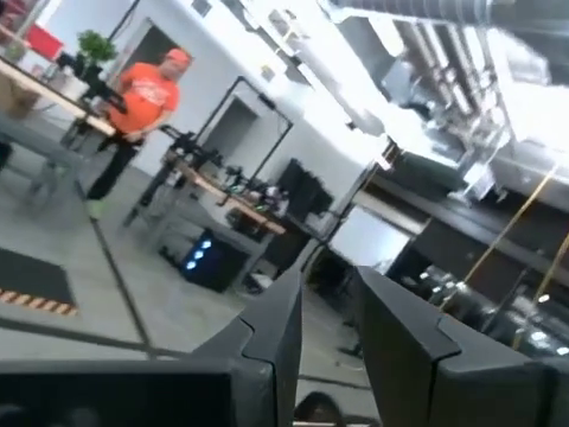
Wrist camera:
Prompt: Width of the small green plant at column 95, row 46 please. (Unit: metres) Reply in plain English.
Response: 0.18m wide.

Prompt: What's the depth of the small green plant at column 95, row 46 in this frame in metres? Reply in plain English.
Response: Looks like 2.50m.

